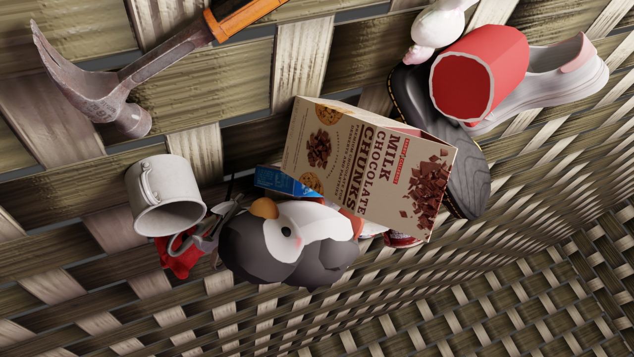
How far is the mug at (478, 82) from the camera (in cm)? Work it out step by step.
Opposite edges: (438, 110), (519, 30)
Actual size across the line of sight ~ 13.8 cm
Size in the image = sqrt((519 - 438)**2 + (110 - 30)**2) = 114 px
Focal length ~ 450 px
Depth = focal length * actual size / size in the image = 450 * 13.8 / 114 = 54.5 cm
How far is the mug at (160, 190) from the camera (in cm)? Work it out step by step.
Opposite edges: (149, 156), (175, 233)
Actual size across the line of sight ~ 9.5 cm
Size in the image = sqrt((175 - 149)**2 + (233 - 156)**2) = 81 px
Depth = focal length * actual size / size in the image = 450 * 9.5 / 81 = 52.8 cm
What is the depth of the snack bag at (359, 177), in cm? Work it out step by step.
Opposite edges: (286, 136), (444, 193)
Actual size across the line of sight ~ 18.3 cm
Size in the image = sqrt((444 - 286)**2 + (193 - 136)**2) = 168 px
Depth = focal length * actual size / size in the image = 450 * 18.3 / 168 = 49.0 cm
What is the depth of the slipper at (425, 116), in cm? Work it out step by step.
Opposite edges: (400, 62), (478, 217)
Actual size across the line of sight ~ 23.6 cm
Size in the image = sqrt((478 - 400)**2 + (217 - 62)**2) = 174 px
Depth = focal length * actual size / size in the image = 450 * 23.6 / 174 = 61.0 cm
